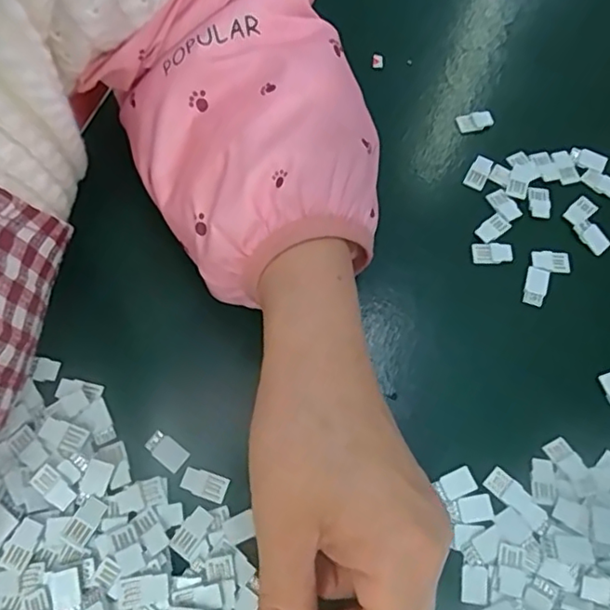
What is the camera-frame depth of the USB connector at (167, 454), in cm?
27.4
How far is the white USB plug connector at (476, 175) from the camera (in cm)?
34.2
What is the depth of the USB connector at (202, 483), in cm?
26.8
